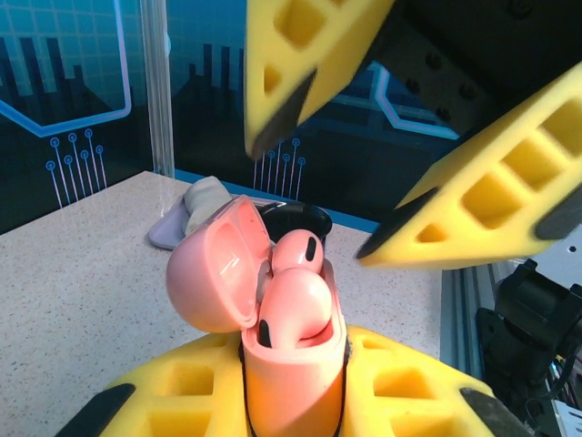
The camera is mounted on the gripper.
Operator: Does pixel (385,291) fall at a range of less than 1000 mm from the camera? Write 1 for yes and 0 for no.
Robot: 1
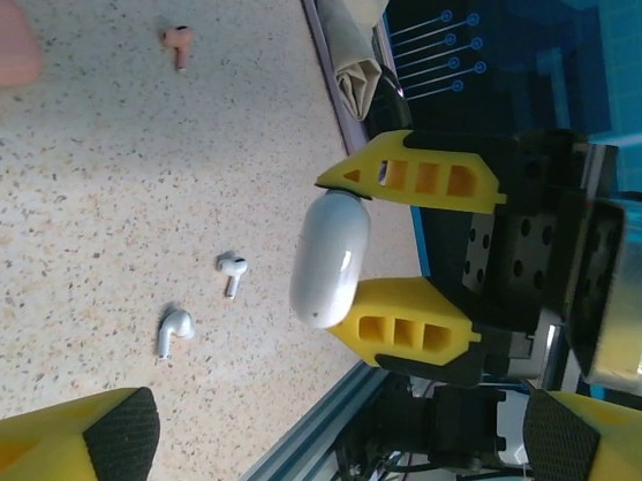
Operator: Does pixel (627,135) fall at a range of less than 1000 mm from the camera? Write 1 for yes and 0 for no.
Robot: 1
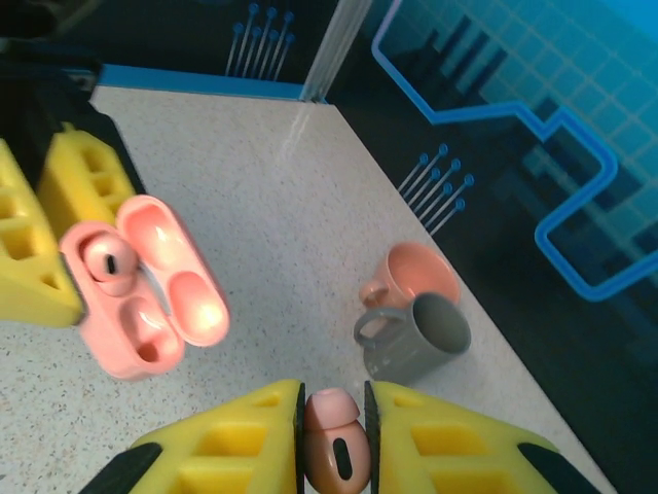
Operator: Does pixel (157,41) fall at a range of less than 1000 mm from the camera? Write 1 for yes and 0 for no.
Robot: 1
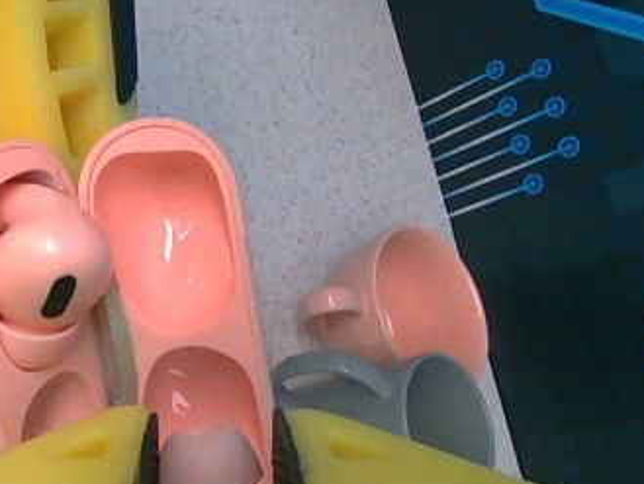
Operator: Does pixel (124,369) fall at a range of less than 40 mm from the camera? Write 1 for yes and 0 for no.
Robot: 0
